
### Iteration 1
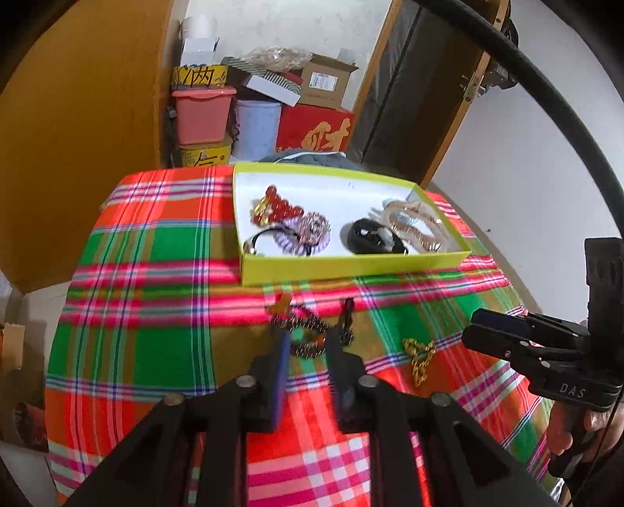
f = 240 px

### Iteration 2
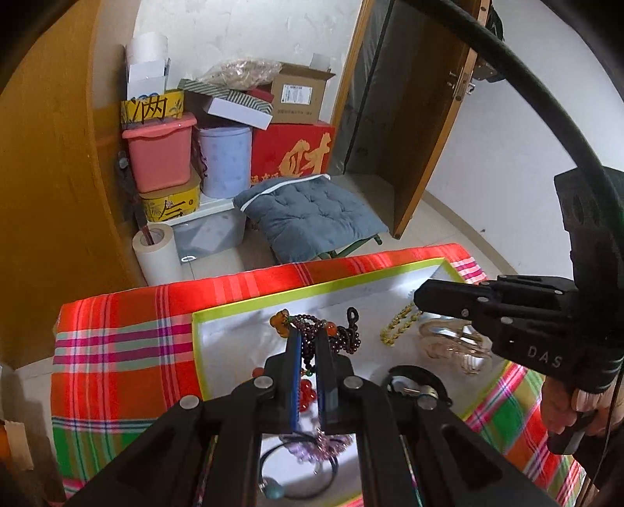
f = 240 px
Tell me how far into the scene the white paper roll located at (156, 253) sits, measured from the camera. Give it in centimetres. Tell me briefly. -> Roughly 57.6 cm.
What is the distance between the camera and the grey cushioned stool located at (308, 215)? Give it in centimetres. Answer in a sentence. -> I'd estimate 68.3 cm.
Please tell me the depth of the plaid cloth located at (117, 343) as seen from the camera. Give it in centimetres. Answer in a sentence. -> It's about 14.9 cm away.
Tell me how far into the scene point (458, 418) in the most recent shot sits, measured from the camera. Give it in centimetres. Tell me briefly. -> 5.4 cm, roughly.
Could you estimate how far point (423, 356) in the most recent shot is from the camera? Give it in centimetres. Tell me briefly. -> Roughly 19.7 cm from the viewpoint.
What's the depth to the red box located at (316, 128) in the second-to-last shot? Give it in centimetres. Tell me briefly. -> 98.7 cm from the camera.
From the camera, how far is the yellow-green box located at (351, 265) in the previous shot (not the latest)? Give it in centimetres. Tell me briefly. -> 20.2 cm.
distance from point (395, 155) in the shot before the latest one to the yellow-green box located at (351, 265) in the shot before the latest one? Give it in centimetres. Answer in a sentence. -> It's about 210.2 cm.
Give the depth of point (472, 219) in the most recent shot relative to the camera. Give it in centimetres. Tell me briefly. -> Roughly 147.2 cm from the viewpoint.
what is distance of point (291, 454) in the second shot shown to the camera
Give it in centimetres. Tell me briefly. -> About 12.6 cm from the camera.
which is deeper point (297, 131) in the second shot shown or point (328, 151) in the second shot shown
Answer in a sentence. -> Point (328, 151) in the second shot shown is the more distant one.
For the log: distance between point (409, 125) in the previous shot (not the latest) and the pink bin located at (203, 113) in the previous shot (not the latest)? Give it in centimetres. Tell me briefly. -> Just about 173.8 cm.
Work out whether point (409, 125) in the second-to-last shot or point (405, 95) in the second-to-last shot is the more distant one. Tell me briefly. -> Farther: point (409, 125) in the second-to-last shot
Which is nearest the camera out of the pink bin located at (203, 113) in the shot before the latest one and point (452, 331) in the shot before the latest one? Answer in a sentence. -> It looks like point (452, 331) in the shot before the latest one is nearer.
